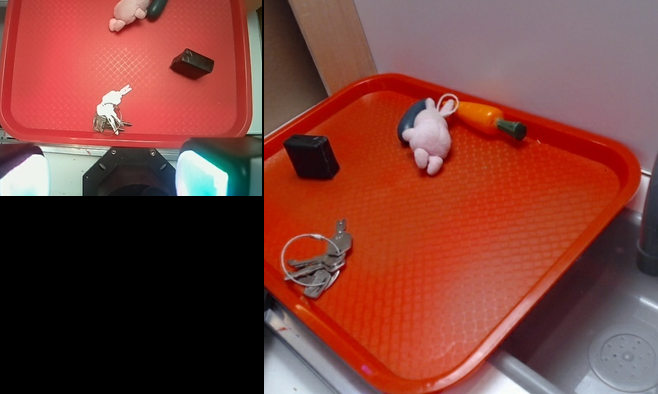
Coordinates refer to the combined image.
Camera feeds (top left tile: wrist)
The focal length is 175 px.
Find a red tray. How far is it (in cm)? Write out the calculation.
Position in the image: (53, 94)
Endpoints: (1, 52), (249, 59)
Size in the image = sqrt((249 - 1)^2 + (59 - 52)^2) = 248 px
Actual size: about 45.6 cm
Distance = focal length * actual size / size in the image = 175 * 45.6 / 248 = 32.2 cm
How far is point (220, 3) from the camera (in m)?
0.328
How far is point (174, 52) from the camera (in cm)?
31.8
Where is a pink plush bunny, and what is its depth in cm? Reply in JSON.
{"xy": [131, 6], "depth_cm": 28.1}
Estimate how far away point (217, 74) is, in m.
0.315
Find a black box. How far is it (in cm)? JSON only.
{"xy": [192, 64], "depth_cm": 27.2}
